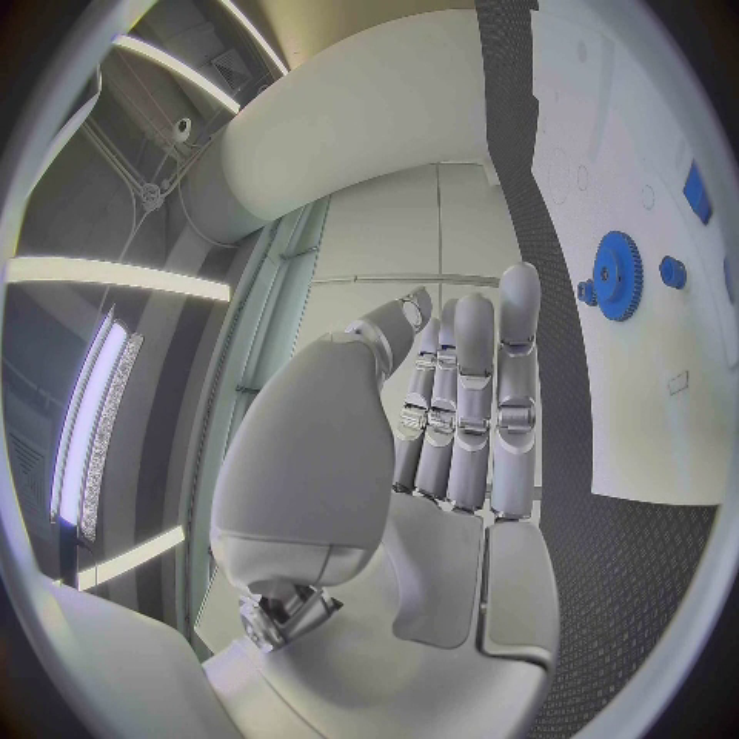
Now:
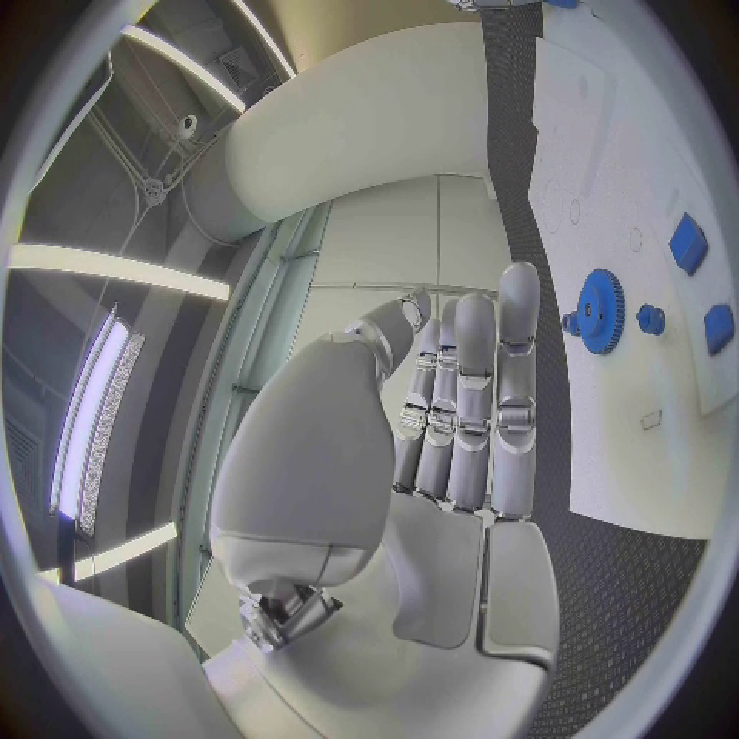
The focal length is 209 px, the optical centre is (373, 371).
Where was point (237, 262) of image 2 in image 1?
[237, 263]
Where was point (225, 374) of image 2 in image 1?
[229, 376]
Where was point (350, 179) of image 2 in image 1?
[348, 172]
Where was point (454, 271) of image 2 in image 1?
[457, 259]
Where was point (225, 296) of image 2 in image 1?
[226, 297]
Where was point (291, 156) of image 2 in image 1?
[288, 152]
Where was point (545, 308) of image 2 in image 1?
[556, 283]
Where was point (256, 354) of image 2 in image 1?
[259, 354]
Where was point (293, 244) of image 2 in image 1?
[293, 241]
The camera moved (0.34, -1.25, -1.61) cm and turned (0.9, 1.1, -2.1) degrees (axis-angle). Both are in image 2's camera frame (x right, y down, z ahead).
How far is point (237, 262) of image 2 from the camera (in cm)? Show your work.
Same point in image 1: (237, 263)
Lens distortion: too large to triangulate
Estimated depth ≈ 159.2 cm
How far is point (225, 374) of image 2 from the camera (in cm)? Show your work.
Same point in image 1: (229, 376)
Lens distortion: too large to triangulate
Estimated depth ≈ 149.6 cm
